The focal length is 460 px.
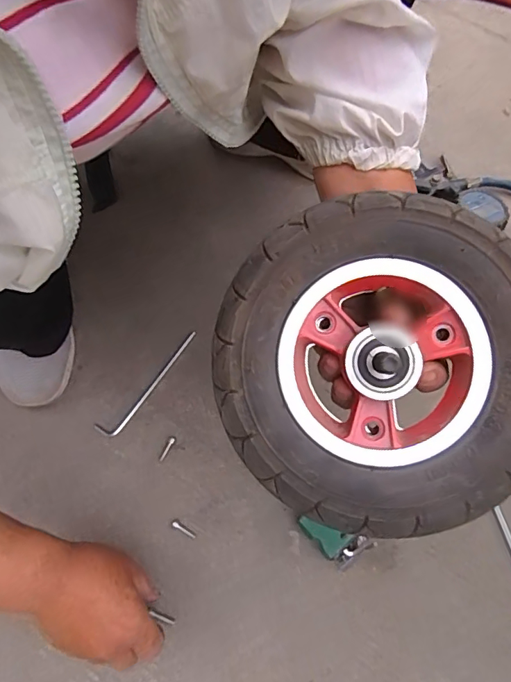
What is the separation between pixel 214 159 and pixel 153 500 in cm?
46.3

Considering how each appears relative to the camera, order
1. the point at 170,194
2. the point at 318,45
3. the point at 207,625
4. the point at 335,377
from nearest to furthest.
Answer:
the point at 335,377, the point at 318,45, the point at 207,625, the point at 170,194

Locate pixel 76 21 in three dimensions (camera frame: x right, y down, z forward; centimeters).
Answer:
(-7.6, -13.6, 19.7)

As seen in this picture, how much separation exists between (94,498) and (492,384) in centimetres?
42.3

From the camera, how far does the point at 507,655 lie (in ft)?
1.488

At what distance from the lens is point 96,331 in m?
0.551

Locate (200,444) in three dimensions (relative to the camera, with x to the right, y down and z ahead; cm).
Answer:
(-6.1, 11.6, 51.9)

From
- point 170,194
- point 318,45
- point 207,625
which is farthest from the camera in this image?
point 170,194

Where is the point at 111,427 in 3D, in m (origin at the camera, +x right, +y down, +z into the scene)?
(-0.163, 0.098, 0.525)

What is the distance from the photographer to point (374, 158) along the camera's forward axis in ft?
1.029

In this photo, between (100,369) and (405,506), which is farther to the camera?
(100,369)

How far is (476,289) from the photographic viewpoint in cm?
23.2

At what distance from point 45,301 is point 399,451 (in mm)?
441

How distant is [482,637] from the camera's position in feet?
1.508

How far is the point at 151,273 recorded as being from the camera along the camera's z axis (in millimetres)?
588

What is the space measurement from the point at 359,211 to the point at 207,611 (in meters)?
0.418

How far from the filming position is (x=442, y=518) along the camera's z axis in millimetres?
229

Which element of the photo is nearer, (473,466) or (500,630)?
(473,466)

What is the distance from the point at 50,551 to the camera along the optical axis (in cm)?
34.7

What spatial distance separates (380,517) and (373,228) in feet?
0.479

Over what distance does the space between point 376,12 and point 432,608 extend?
51.6 centimetres

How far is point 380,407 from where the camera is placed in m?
0.246
